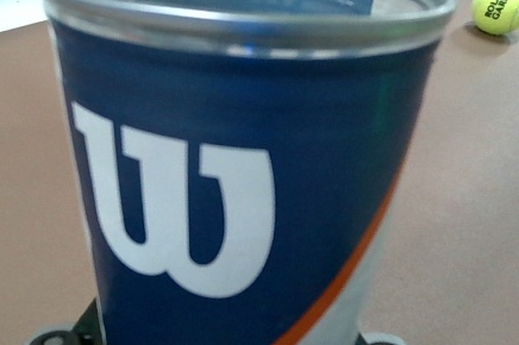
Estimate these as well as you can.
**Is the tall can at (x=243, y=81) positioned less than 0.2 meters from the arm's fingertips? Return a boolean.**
True

